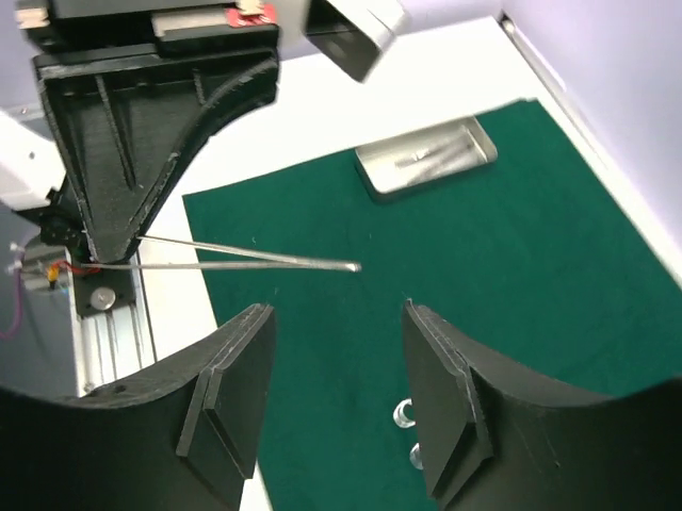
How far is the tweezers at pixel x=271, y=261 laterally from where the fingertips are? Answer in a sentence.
In the left-right direction, the tweezers at pixel x=271, y=261 is displaced from the claw by 86mm left.
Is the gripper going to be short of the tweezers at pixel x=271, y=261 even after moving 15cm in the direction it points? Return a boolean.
true
